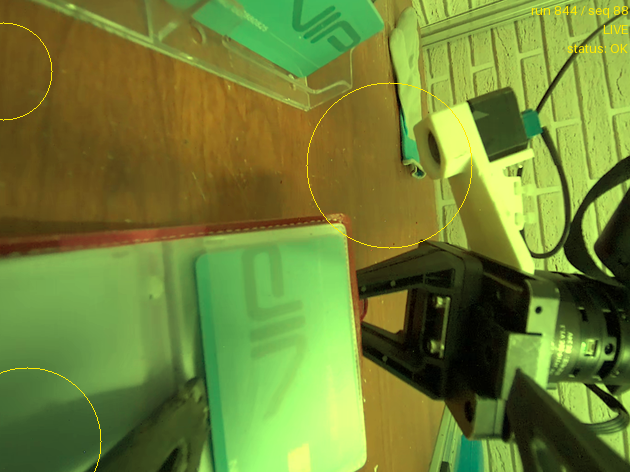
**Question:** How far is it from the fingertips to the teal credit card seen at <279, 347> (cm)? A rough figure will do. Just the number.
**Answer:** 3

